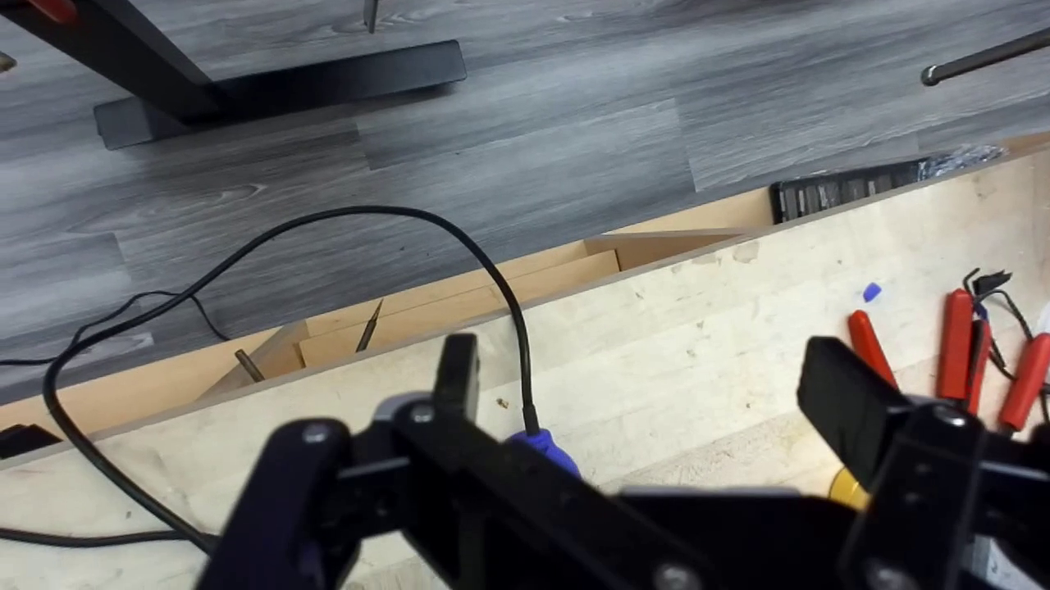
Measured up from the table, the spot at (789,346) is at 0.000 m.
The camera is 0.395 m above the table.
